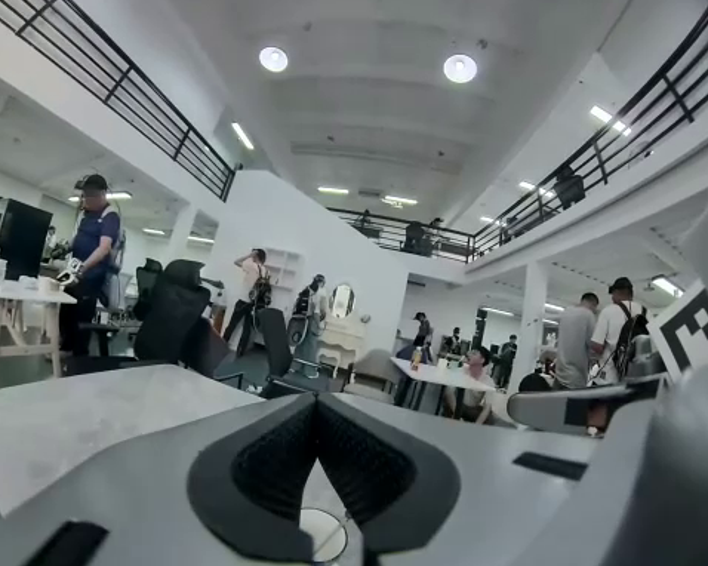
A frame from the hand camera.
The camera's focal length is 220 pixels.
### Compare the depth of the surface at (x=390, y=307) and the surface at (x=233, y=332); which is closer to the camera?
the surface at (x=233, y=332)

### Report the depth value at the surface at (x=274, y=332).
1.24 metres

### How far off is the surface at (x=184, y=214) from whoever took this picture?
3.10 metres

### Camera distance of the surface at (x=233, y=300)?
3.53 metres

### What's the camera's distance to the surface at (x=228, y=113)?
4.19 metres

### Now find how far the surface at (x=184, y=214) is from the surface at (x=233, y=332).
2.28 metres

